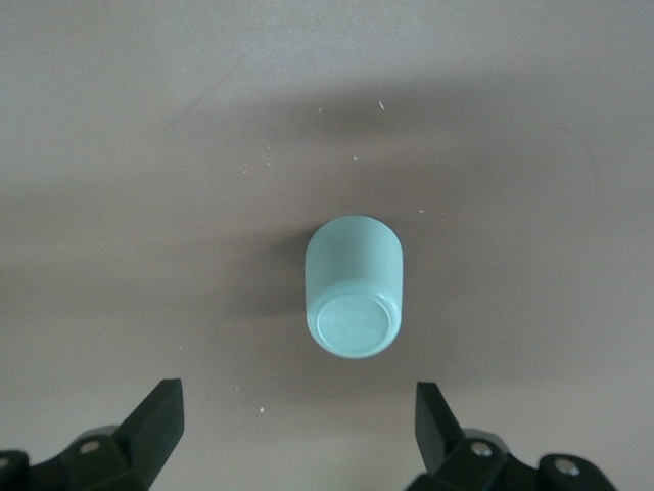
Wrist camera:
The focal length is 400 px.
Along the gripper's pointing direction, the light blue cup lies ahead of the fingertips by 7.9 cm.
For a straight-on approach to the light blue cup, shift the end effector 2.6 cm to the right and 3.6 cm up.
